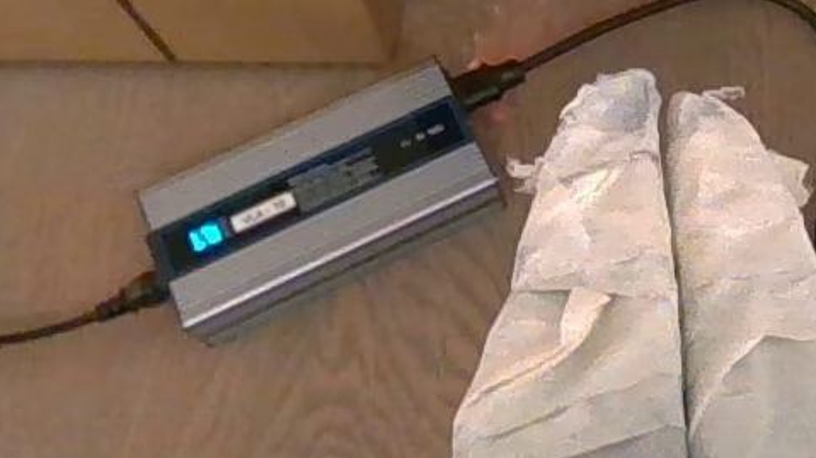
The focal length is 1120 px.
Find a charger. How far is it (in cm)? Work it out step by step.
Position in the image: (322, 191)
Edges: (154, 274), (469, 128)
Apparent size = √((469 - 154)² + (274 - 128)²) = 347 px
Actual size ≈ 23.0 cm
Distance from the camera = focal length · actual size / apparent size = 1120 · 23.0 / 347 = 74.2 cm
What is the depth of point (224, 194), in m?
0.753
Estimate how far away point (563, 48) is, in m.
0.824
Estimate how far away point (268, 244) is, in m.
0.737
